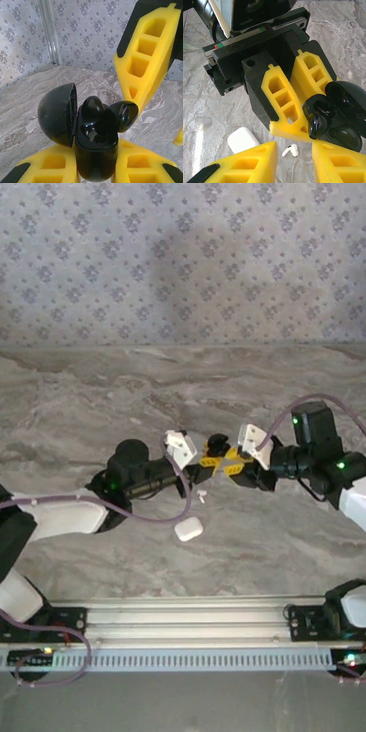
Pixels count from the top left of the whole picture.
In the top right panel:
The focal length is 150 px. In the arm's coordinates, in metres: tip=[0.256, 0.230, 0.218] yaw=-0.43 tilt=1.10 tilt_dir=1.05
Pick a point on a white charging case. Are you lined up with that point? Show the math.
White charging case: at (243, 140)
Spot straight below the gripper: (275, 181)
Offset right in the image: about -0.064 m
Offset up in the image: about 0.062 m
Image right, in the arm's axes = (cos(yaw), sin(yaw)) = (cos(-0.43), sin(-0.43)) = (0.909, -0.417)
Image up, in the arm's axes = (-sin(yaw), cos(yaw)) = (0.417, 0.909)
Move = offset right * image right + offset up * image up = -0.064 * (0.909, -0.417) + 0.062 * (0.417, 0.909) = (-0.032, 0.083) m
Target = tip + move = (0.256, 0.230) + (-0.032, 0.083) = (0.224, 0.313) m
Length of the move = sqrt((-0.032)^2 + 0.083^2) = 0.089 m
Lined up (within 0.02 m)? 0.089 >= 0.02, so no
